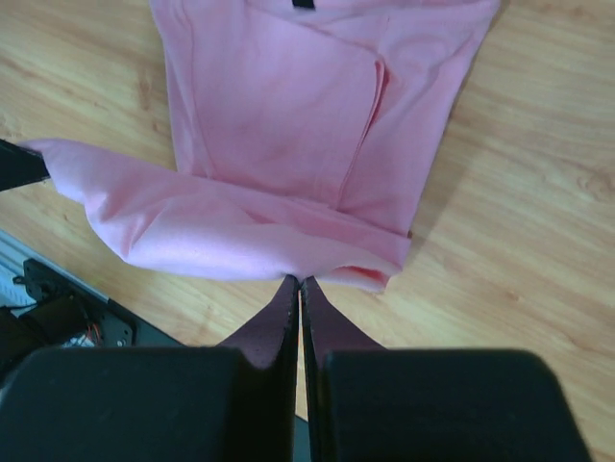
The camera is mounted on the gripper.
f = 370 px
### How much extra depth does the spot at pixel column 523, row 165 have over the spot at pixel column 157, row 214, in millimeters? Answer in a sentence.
Along the depth axis, the spot at pixel column 523, row 165 lies beyond the spot at pixel column 157, row 214 by 70 millimeters.

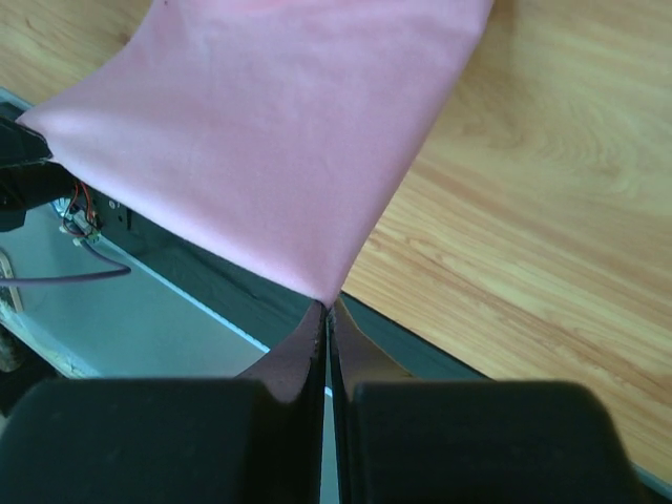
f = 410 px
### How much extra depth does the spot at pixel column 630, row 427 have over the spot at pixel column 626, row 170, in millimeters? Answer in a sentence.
Along the depth axis, the spot at pixel column 630, row 427 lies beyond the spot at pixel column 626, row 170 by 65 millimeters.

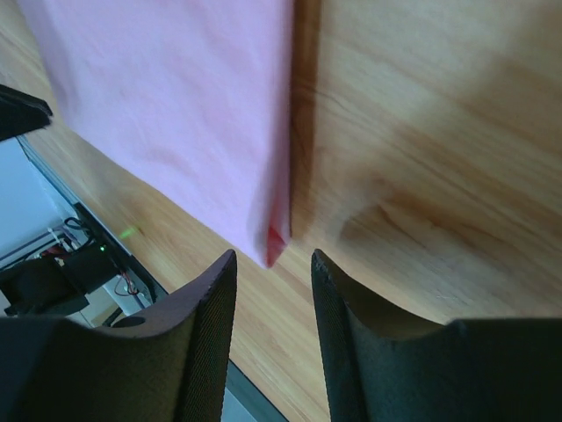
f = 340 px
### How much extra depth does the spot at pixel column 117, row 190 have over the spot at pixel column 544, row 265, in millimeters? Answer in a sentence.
Along the depth axis, the spot at pixel column 117, row 190 lies beyond the spot at pixel column 544, row 265 by 261 millimeters.

